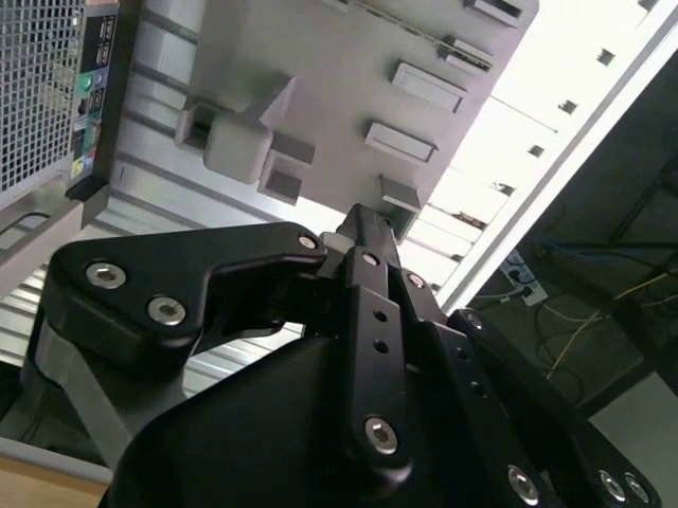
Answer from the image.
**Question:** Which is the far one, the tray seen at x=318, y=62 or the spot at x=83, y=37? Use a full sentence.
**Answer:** Of the tray seen at x=318, y=62 and the spot at x=83, y=37, the more remote from the camera is the tray seen at x=318, y=62.

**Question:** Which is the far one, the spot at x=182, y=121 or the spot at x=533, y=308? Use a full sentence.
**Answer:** Of the spot at x=182, y=121 and the spot at x=533, y=308, the more remote from the camera is the spot at x=533, y=308.

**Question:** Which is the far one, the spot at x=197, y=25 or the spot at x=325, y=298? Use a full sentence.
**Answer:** Of the spot at x=197, y=25 and the spot at x=325, y=298, the more remote from the camera is the spot at x=197, y=25.

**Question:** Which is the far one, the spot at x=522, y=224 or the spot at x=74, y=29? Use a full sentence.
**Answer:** Of the spot at x=522, y=224 and the spot at x=74, y=29, the more remote from the camera is the spot at x=522, y=224.

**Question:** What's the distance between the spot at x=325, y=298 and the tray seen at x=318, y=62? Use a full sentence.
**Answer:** Going straight from the spot at x=325, y=298 to the tray seen at x=318, y=62 covers 24.9 cm.

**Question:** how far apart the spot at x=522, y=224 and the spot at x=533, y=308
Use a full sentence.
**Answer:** The spot at x=522, y=224 and the spot at x=533, y=308 are 121.2 cm apart.

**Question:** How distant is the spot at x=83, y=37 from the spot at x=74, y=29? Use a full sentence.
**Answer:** The actual distance between the spot at x=74, y=29 and the spot at x=83, y=37 is close to 1.2 cm.

